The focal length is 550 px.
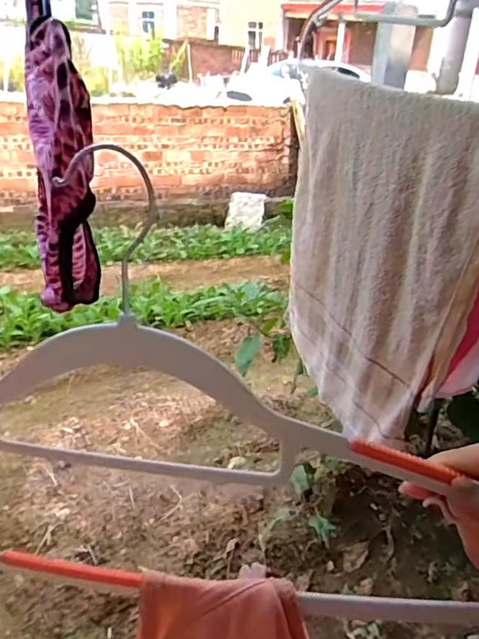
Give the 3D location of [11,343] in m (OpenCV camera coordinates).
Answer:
(-1.100, 0.115, 2.688)

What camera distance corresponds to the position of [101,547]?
67.42 inches

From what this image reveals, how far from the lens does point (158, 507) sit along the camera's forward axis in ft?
6.092

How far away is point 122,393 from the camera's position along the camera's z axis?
8.388ft

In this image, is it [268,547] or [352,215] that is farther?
[268,547]

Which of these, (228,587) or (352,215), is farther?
(352,215)

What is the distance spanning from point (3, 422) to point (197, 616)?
235.5 cm

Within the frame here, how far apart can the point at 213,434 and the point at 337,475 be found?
55.1 cm

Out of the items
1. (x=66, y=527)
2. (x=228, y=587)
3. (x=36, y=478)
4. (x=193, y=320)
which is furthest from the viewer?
(x=193, y=320)

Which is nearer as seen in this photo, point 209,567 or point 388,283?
point 388,283

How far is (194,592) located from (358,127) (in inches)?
18.67

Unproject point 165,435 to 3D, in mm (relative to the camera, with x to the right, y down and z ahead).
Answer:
(-289, 455, 2165)

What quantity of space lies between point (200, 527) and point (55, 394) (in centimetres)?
108.4

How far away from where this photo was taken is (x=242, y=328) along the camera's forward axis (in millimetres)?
2790

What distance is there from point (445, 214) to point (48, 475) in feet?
5.926

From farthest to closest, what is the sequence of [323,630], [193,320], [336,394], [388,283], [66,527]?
1. [193,320]
2. [66,527]
3. [323,630]
4. [336,394]
5. [388,283]

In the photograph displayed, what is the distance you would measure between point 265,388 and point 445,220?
2169 millimetres

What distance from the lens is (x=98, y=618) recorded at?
1.573 metres

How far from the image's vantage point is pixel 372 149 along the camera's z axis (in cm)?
55.3

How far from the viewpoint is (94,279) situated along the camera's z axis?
48.1cm

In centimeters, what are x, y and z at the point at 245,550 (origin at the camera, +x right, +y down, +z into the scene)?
(2.3, 74.2, 177.6)

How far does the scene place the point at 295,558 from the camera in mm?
1796

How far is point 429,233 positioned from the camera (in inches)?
19.44
